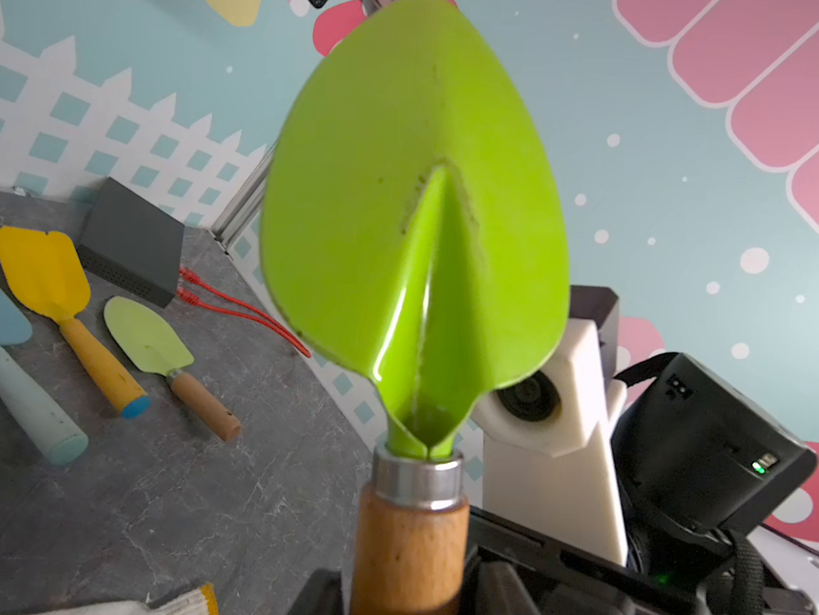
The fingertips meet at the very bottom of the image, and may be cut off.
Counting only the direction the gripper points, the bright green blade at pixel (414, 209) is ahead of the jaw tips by 0.6in.
